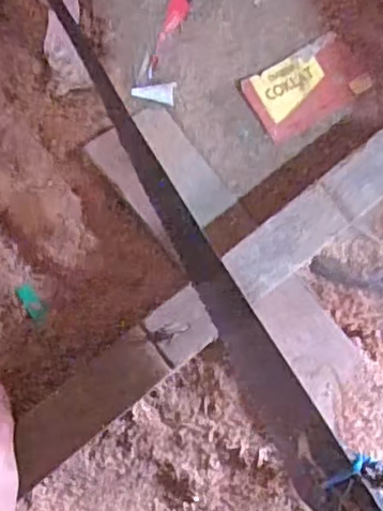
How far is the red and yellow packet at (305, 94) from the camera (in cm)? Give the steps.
Edges: (255, 115), (357, 59)
Physical size ≈ 8.6 cm
Size in pixels = √((357 - 255)² + (115 - 59)²) = 116 px
Focal length ≈ 680 px
Depth = focal length · physical size / size in pixels = 680 · 8.6 / 116 = 50.4 cm
